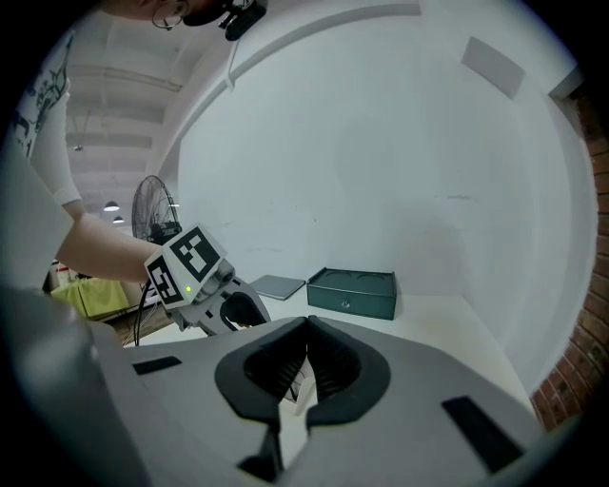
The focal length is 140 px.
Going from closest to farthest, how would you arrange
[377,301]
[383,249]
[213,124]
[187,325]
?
[187,325]
[377,301]
[383,249]
[213,124]

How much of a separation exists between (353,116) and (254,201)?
55.7cm

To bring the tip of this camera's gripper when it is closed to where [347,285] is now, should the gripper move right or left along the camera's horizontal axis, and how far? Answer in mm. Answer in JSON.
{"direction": "right", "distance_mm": 129}

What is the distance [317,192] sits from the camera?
0.516m

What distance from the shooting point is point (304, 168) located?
52.3cm

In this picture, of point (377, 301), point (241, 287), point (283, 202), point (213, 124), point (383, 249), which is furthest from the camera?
point (213, 124)

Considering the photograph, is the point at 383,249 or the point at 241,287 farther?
the point at 383,249

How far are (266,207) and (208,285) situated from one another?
526 millimetres

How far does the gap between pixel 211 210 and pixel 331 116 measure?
908 mm

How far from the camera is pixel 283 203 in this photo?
1.942ft

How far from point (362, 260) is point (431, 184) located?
33.5cm

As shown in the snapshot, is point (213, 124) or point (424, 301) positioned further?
point (213, 124)

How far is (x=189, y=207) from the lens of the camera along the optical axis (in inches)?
42.55

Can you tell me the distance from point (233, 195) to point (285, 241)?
1.420 ft

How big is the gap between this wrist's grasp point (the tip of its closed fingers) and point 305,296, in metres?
0.415

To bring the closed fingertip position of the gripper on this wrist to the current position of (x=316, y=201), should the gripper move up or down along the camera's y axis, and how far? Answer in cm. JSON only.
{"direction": "up", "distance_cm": 20.5}

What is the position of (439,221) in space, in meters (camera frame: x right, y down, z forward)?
(0.407, -0.063, 0.343)

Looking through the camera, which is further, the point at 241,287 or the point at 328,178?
the point at 328,178

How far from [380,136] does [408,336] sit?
1.895 ft

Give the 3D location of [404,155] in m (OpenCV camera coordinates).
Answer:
(0.312, -0.272, 0.359)

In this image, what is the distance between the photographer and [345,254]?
1.641 feet

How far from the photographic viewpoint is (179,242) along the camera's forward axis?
0.424ft

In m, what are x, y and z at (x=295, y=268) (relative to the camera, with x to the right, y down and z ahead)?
(-0.044, 0.116, 0.612)

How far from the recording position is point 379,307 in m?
0.326

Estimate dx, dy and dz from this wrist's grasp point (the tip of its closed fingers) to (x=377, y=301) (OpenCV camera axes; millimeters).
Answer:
(189, 99, 220)

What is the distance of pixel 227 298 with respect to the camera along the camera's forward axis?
19.0cm

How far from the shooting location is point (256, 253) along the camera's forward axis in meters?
0.714
